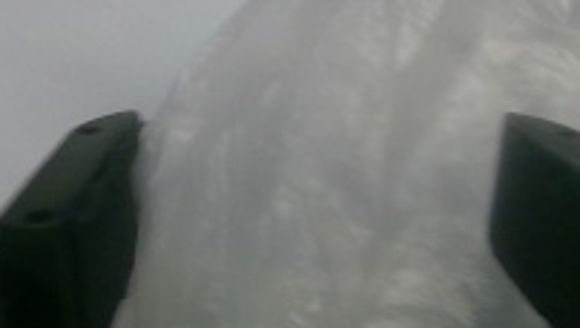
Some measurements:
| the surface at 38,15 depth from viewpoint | 146 millimeters |
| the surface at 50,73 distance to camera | 138 millimeters |
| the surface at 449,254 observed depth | 102 millimeters |
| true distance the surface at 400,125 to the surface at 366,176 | 13 millimeters |
